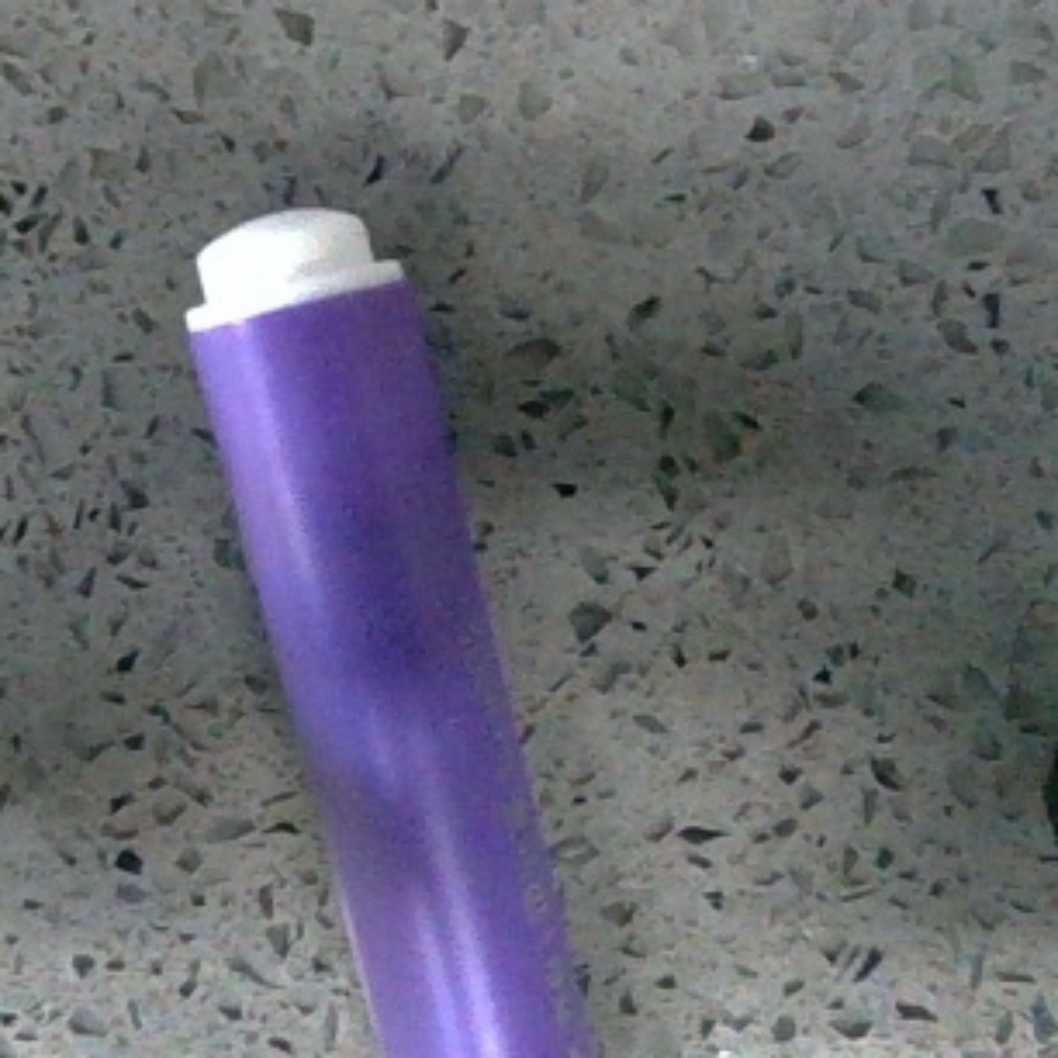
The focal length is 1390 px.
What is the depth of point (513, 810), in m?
0.095
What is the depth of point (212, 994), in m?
0.106
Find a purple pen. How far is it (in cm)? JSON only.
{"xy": [312, 357], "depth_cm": 8.8}
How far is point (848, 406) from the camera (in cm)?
10.1
